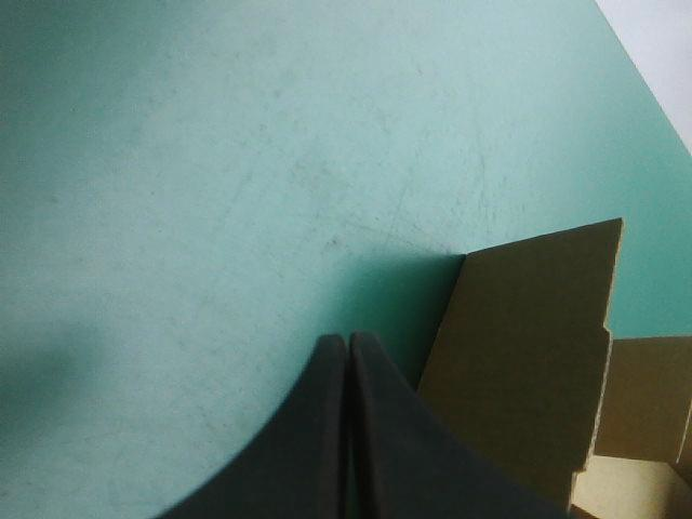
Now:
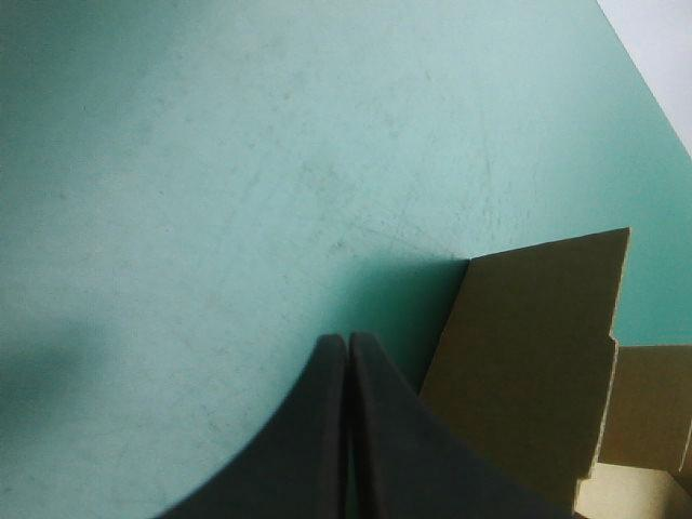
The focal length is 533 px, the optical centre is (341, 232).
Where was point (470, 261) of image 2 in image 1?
[466, 255]
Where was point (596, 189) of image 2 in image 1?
[591, 182]
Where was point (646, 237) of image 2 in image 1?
[642, 228]
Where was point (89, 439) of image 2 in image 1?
[84, 441]
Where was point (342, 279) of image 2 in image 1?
[337, 276]
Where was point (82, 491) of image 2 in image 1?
[79, 493]
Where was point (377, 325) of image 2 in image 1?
[374, 322]
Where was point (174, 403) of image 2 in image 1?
[170, 404]
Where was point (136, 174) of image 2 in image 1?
[127, 175]
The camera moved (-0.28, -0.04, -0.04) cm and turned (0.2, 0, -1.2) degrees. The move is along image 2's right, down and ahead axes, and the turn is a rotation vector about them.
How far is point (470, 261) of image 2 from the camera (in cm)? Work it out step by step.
Match in image 1: (466, 255)
Lens distortion: small
Without the rotation = (466, 255) rotated by (-0.2, 0, 1.2) degrees = (465, 259)
Parallax in x = 465 - 470 = -5 px, too small to triangulate
Depth by eye ~ 35.1 cm
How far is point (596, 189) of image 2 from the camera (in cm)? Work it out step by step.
Match in image 1: (591, 182)
Lens distortion: small
Without the rotation = (591, 182) rotated by (-0.2, 0, 1.2) degrees = (592, 189)
Parallax in x = 592 - 596 = -4 px, too small to triangulate
Depth by eye ~ 48.5 cm
